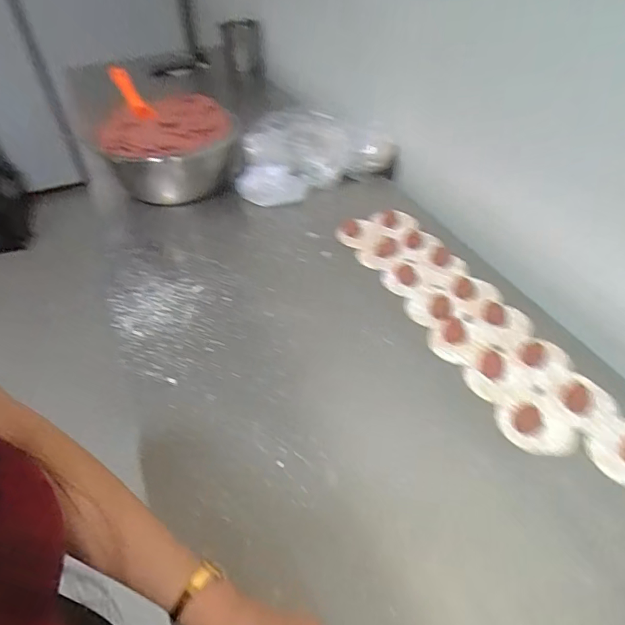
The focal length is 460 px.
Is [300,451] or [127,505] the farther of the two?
[300,451]

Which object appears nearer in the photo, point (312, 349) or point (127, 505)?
point (127, 505)

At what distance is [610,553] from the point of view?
0.457 m

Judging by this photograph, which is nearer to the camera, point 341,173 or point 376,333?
point 376,333

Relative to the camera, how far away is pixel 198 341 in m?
0.686

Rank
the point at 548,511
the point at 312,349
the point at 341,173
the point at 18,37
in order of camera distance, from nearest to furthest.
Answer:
the point at 548,511, the point at 312,349, the point at 341,173, the point at 18,37

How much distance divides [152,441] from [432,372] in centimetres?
37.1

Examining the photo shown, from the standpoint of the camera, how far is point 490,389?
0.600 m

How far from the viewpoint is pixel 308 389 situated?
0.625 meters

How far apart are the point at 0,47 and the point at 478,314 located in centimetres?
267.3

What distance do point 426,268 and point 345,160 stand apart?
0.370 meters

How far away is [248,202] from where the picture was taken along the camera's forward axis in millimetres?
981

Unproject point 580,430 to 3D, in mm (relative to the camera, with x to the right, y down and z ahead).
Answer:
(320, 141, 554)

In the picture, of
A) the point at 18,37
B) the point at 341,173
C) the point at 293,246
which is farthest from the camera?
the point at 18,37

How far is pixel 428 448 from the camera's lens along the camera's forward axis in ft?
1.810

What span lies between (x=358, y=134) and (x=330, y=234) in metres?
0.245

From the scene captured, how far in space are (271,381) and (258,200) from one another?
469 millimetres

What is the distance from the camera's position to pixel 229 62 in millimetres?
1788

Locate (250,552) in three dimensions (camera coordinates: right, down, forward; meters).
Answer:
(-0.066, 0.253, 0.487)

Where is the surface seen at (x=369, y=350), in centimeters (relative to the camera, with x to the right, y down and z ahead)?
(8.2, 5.4, 66.4)

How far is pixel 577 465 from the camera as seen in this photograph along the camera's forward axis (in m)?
0.526

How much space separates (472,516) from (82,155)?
8.020 feet

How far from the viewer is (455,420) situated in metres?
0.572
